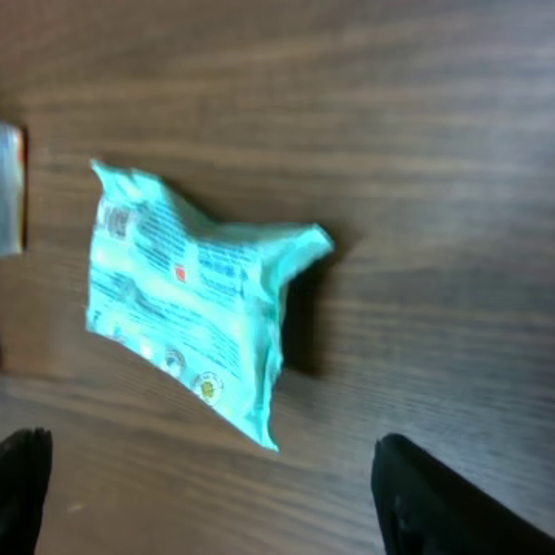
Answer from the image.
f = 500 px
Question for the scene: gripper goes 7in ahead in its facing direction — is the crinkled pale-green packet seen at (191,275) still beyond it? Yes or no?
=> No
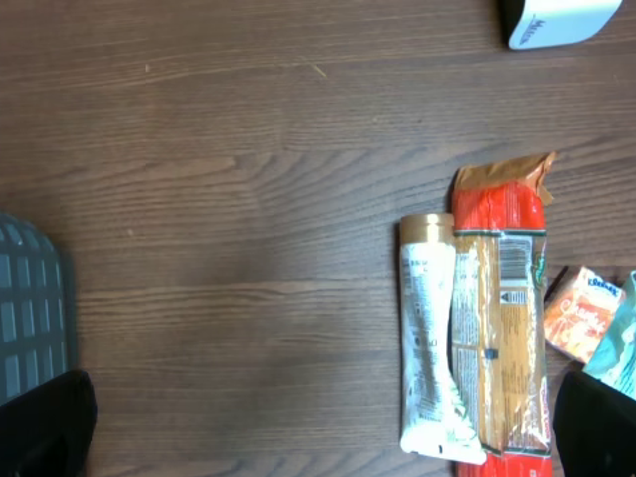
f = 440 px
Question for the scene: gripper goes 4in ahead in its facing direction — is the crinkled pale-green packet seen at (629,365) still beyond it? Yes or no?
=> Yes
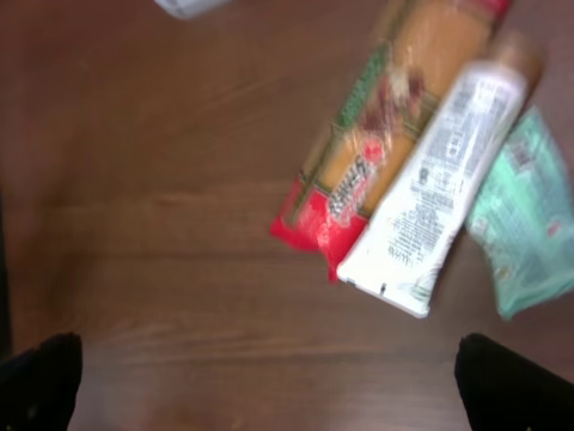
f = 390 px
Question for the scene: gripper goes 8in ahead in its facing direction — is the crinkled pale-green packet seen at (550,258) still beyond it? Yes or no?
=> No
